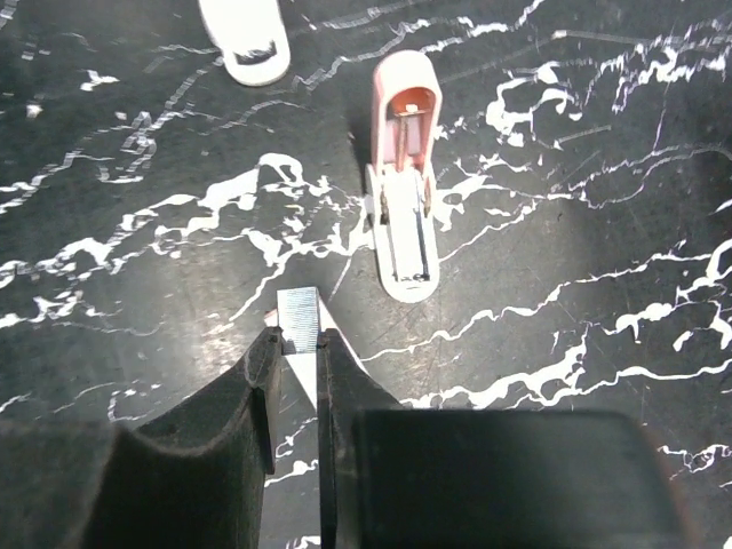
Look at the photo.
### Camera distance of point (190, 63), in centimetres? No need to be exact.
Approximately 23 cm.

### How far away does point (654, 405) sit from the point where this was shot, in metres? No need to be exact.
I'd estimate 0.26 m.

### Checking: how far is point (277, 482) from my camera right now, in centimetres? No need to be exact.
Depth: 25 cm.

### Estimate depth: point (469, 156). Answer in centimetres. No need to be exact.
I'd estimate 24 cm.

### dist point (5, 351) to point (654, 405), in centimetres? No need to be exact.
approx 33 cm

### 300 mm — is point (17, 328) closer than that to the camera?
yes

